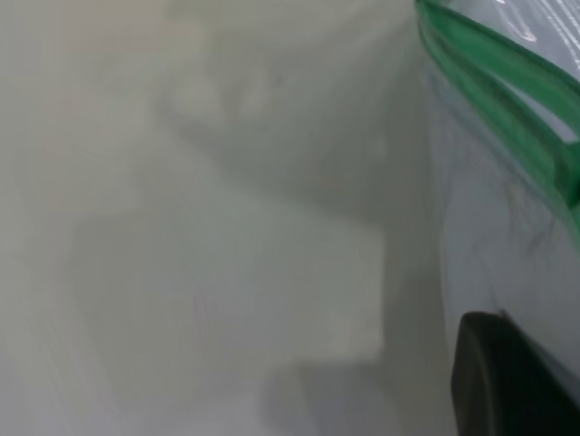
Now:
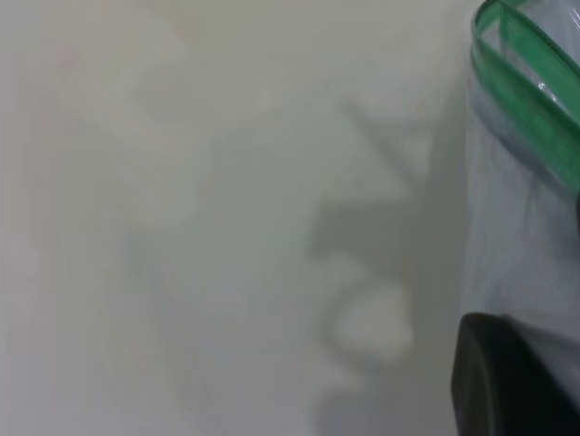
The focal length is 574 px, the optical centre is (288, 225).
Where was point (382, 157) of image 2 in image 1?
[300, 59]
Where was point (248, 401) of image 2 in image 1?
[161, 297]
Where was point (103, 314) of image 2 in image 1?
[9, 216]
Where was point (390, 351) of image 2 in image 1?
[303, 246]
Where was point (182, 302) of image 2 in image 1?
[94, 203]
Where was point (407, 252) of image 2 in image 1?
[322, 152]
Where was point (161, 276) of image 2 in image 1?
[70, 177]
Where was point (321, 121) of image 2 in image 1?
[240, 23]
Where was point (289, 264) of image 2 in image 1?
[205, 164]
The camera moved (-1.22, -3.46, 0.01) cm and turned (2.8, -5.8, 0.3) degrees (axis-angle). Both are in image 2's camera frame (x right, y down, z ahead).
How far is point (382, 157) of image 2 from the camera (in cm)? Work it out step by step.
In image 1: (300, 59)
Lens distortion: small
With the camera's turn undone = (300, 59) rotated by (-2.8, 5.8, -0.3) degrees = (357, 88)
Disparity in y = 88 − 157 = -69 px
Pixels from centre = 88 − 225 = -137 px
Depth = (focal length × move down − pixels from centre × move ahead) / disparity = (574 × (-3.46) − (-137) × 0.01) / (-69) = (-1986.04 − (-1.37)) / (-69) = -1984.67 / (-69) = 28.8 cm
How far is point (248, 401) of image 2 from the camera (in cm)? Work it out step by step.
In image 1: (161, 297)
Lens distortion: small
With the camera's turn undone = (161, 297) rotated by (-2.8, 5.8, -0.3) degrees = (221, 325)
Disparity in y = 325 − 401 = -76 px
Pixels from centre = 325 − 225 = 100 px
Depth = (focal length × move down − pixels from centre × move ahead) / disparity = (574 × (-3.46) − 100 × 0.01) / (-76) = (-1986.04 − 1) / (-76) = -1987.04 / (-76) = 26.1 cm
